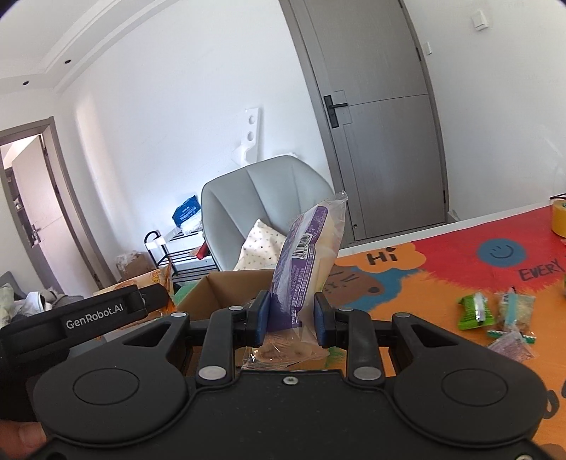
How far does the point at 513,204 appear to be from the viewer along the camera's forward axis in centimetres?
89.7

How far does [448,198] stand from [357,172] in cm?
73.5

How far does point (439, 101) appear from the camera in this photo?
1401mm

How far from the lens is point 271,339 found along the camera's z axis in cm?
11.6

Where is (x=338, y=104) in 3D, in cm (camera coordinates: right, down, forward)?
(31.0, -85.5, 159.1)

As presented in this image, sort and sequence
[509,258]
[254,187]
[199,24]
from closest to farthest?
1. [509,258]
2. [254,187]
3. [199,24]

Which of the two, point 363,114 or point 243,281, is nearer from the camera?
point 243,281

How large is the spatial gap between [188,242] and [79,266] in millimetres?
1462

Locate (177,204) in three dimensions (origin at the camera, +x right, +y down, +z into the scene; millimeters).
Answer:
(-938, -237, 2034)

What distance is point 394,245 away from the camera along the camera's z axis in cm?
45.9

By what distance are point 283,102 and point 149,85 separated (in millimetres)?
1107

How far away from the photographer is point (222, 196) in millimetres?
843

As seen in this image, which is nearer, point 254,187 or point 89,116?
point 254,187

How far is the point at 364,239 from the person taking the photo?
1.97m

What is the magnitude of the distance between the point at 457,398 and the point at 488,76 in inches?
52.83

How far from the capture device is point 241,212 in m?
0.86

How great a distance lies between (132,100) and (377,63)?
6.250ft

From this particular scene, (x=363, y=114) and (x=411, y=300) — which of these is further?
(x=363, y=114)

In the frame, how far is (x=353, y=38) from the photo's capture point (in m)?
1.38

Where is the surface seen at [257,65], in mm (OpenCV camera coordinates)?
(-231, -1143, 1532)

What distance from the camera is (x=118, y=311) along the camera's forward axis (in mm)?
101

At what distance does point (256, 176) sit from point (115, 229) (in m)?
2.11

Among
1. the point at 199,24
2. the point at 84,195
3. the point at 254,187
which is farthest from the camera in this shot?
the point at 84,195
